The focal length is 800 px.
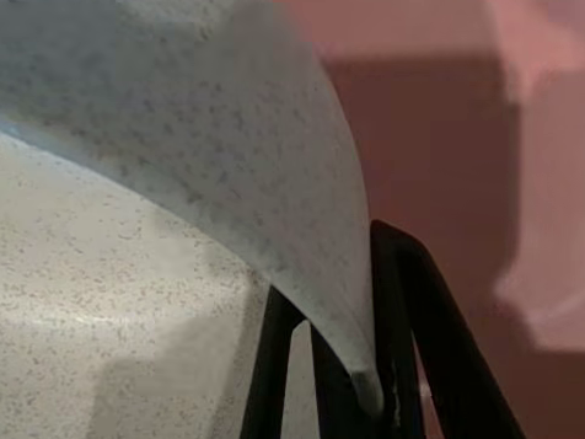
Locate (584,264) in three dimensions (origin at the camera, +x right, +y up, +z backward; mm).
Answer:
(61, -10, -169)

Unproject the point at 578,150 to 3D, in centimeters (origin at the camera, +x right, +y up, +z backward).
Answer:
(5.8, 1.4, -16.6)

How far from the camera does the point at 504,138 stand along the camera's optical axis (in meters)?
0.172

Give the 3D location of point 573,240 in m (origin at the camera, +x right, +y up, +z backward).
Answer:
(0.059, -0.005, -0.169)

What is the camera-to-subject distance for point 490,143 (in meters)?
0.173

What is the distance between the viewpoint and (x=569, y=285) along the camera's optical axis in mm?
171

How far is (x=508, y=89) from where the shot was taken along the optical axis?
17.1 centimetres

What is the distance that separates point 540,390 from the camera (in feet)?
0.558

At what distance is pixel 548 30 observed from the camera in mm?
165

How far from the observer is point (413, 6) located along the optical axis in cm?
17.6

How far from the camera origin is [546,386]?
16.9 centimetres

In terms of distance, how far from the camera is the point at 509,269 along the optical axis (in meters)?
0.176
